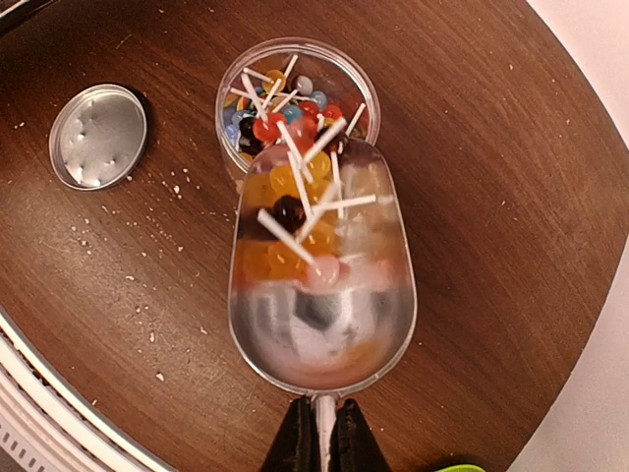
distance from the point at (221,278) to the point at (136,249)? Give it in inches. approx. 2.7 in
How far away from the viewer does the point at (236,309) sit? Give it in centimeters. approx. 9.9 cm
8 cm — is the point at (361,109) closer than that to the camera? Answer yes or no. no
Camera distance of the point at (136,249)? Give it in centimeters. approx. 22.3 cm
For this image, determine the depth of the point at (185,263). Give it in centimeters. approx. 23.1 cm
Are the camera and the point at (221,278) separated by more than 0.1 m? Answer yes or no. yes
